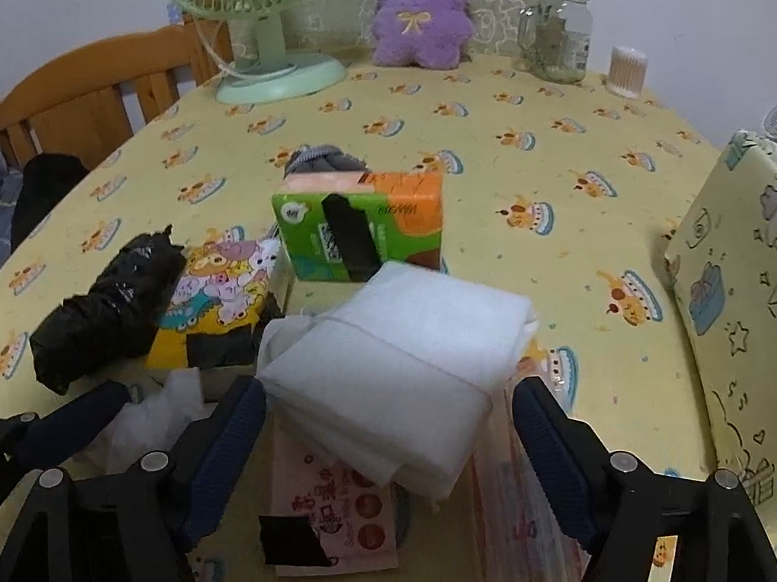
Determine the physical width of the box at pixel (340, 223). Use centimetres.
7.0 cm
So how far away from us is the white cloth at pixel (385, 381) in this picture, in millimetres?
112 mm
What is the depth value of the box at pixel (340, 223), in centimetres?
16.1 cm
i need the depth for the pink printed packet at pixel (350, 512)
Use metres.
0.110 m
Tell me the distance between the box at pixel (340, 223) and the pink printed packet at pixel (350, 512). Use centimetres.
11.1 cm
